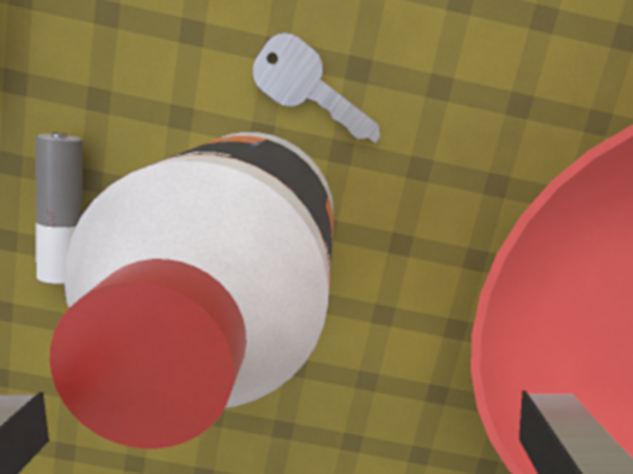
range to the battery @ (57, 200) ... 7.9 in.
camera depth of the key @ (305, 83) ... 7.7 in.
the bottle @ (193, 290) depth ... 3.8 in.
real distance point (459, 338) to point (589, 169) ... 3.1 in.
